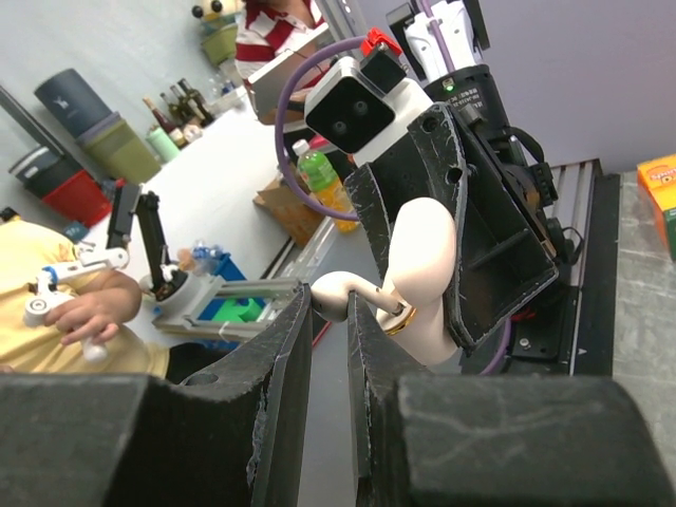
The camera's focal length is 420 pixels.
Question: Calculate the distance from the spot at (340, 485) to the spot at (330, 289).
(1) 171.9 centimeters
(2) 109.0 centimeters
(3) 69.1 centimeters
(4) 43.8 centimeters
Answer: 4

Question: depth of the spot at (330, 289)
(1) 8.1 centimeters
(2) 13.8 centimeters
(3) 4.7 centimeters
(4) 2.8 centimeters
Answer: 2

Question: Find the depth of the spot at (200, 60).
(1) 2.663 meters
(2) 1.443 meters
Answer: 1

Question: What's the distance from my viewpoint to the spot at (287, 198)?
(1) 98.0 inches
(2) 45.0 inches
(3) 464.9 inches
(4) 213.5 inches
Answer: 1

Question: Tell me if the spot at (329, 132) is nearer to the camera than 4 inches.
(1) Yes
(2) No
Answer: 2

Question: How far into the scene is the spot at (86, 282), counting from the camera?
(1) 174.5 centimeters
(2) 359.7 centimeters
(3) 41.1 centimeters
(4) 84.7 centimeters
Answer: 4

